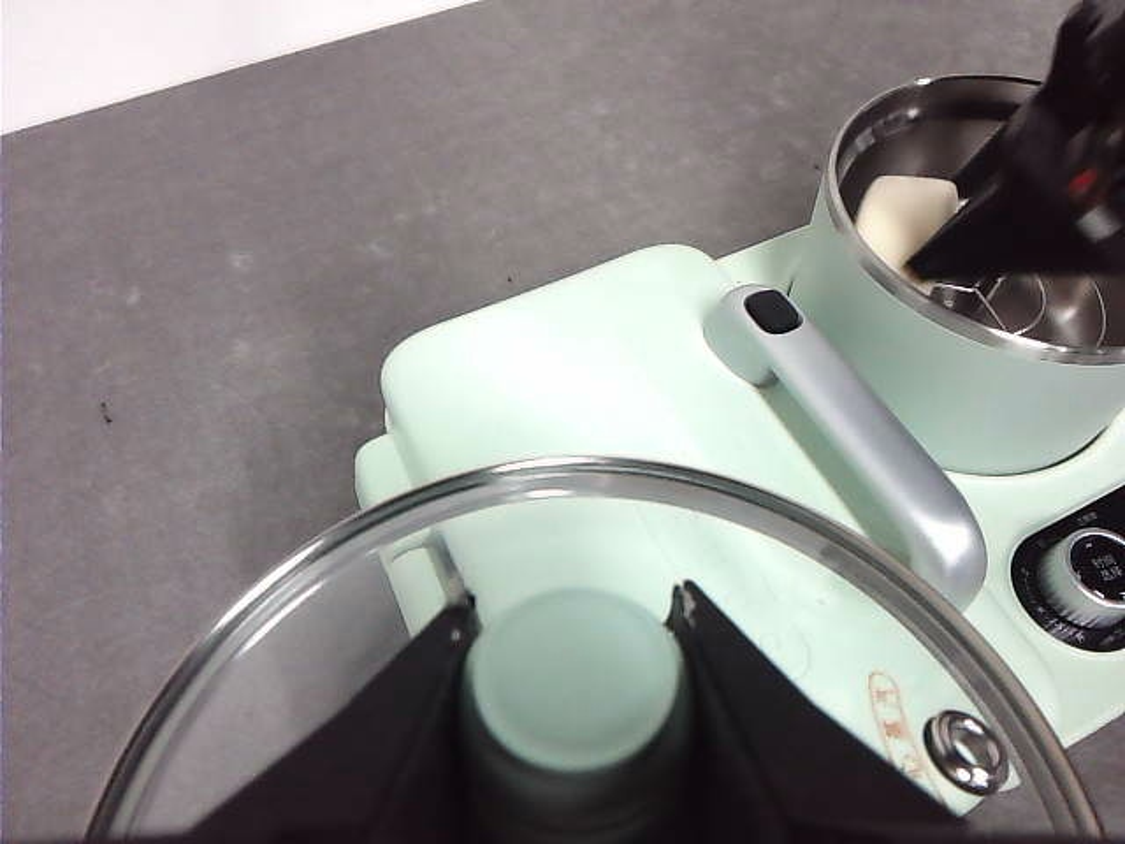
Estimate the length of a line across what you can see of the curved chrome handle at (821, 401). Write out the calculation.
Physical span: about 13.6 cm
Endpoints: (725, 296), (983, 578)
Apparent span = sqrt((983 - 725)^2 + (578 - 296)^2) = 382 px
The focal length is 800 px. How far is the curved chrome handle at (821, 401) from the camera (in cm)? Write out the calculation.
Depth = focal length * physical span / apparent span = 800 * 13.6 / 382 = 28.5 cm
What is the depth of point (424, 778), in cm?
8.3
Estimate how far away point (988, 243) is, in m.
0.309
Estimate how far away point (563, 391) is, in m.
0.327
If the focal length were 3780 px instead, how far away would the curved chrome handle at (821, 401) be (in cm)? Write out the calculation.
Depth = focal length * physical span / apparent span = 3780 * 13.6 / 382 = 134.6 cm
